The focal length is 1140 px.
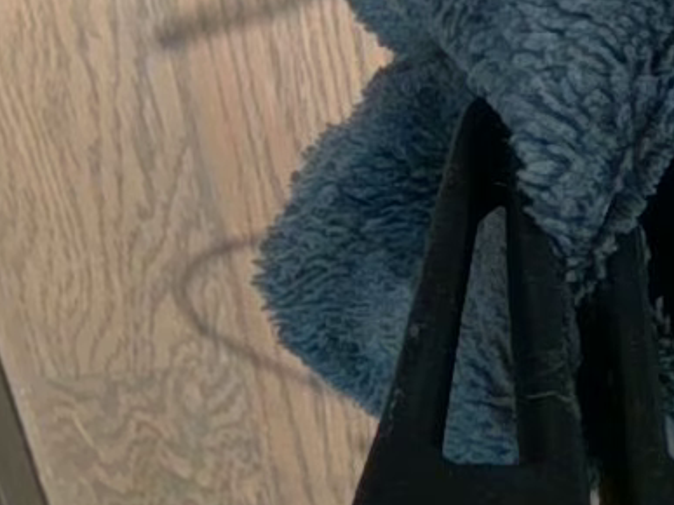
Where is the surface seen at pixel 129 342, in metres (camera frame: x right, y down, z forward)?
(-0.098, 0.043, 0.574)

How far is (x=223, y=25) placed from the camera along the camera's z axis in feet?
1.60

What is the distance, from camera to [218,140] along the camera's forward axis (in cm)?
51.6

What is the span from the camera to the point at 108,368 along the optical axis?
0.58 m

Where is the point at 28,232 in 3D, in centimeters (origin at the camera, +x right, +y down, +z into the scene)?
(-14.1, -1.0, 54.9)

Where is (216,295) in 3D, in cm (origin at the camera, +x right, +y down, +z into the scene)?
(-5.5, 2.0, 55.5)

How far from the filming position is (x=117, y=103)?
0.51m

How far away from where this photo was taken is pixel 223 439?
59.6 centimetres

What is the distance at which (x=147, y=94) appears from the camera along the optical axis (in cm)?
50.9

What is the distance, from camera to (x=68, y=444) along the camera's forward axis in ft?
1.99

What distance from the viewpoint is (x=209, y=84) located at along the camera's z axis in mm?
503

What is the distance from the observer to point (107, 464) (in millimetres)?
611
